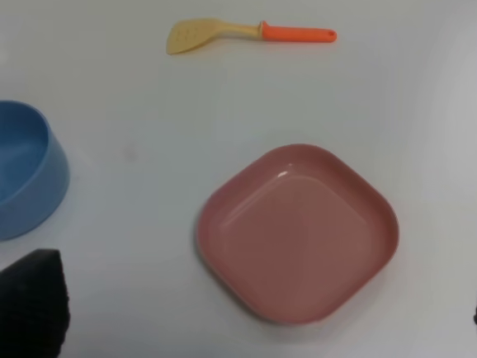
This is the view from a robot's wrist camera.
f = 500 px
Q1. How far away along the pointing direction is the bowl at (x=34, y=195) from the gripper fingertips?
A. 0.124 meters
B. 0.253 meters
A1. B

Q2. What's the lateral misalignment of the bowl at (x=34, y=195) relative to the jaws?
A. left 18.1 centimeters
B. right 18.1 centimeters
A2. A

